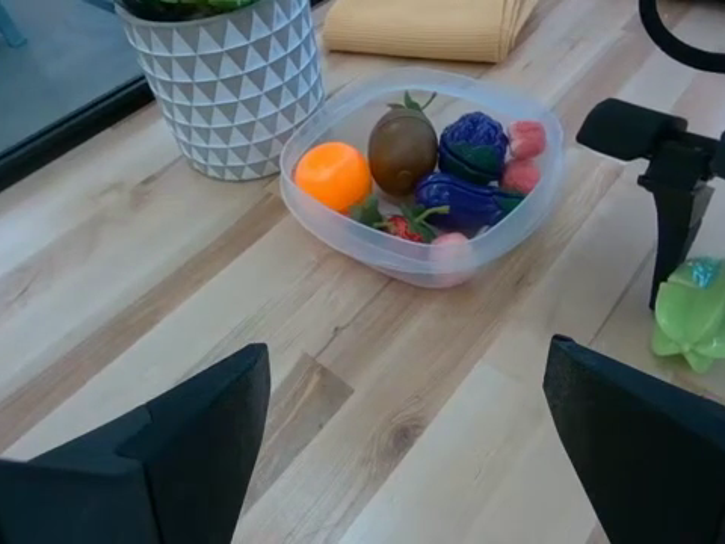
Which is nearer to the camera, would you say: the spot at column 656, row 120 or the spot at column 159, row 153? spot at column 656, row 120
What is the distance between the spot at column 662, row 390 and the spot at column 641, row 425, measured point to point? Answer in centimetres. 0.8
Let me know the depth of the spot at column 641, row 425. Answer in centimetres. 7.4
